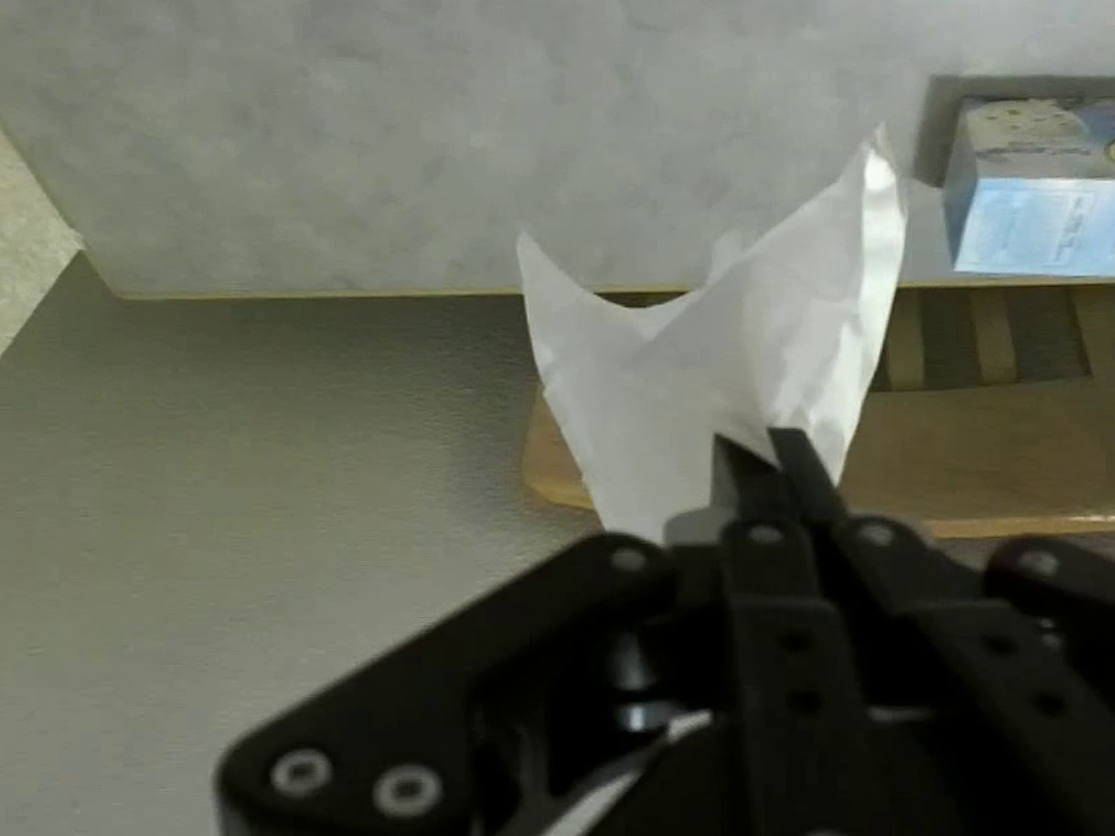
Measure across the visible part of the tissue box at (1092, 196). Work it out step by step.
Real size ≈ 9.8 cm
Edges: (1092, 100), (1092, 275)
Size in pixels = 275 - 100 = 175 px
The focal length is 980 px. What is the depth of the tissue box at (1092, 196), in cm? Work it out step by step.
Depth = focal length × real size / size in pixels = 980 × 9.8 / 175 = 54.9 cm
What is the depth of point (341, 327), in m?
0.95
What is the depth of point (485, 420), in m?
0.84
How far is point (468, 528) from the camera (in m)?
0.77
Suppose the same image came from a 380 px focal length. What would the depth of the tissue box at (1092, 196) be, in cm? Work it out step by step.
Depth = focal length × real size / size in pixels = 380 × 9.8 / 175 = 21.3 cm
